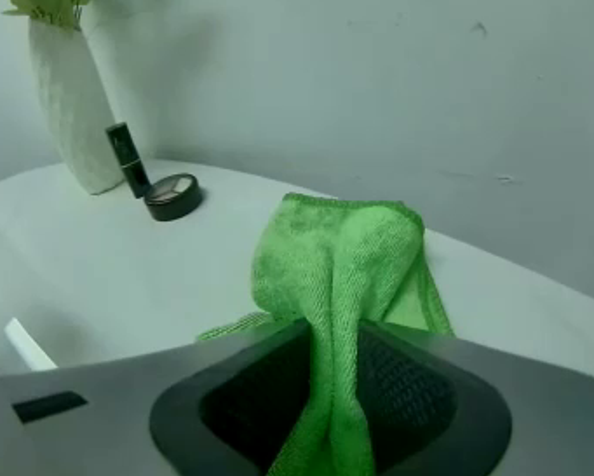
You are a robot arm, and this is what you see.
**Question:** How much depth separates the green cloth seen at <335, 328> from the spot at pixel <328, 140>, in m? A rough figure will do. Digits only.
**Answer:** 0.12

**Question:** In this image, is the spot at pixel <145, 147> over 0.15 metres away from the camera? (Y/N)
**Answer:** Y.

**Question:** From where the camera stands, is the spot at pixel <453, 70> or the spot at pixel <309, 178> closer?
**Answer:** spot at pixel <453, 70>

